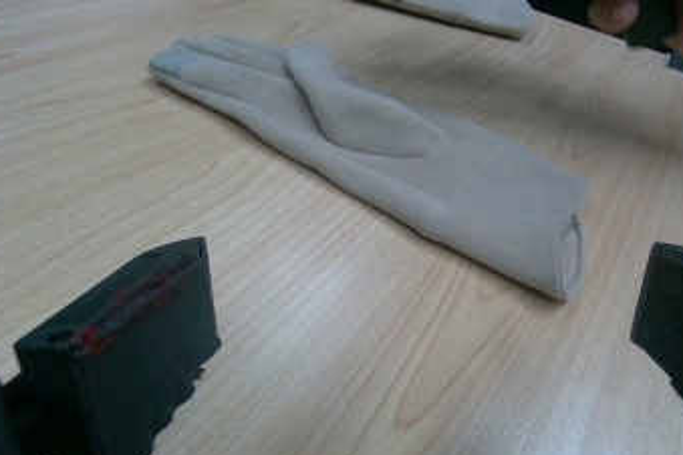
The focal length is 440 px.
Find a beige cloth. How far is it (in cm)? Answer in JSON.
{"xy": [446, 176], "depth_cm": 20.9}
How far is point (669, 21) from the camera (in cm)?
22.0
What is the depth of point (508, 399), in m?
0.135
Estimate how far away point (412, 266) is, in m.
0.169
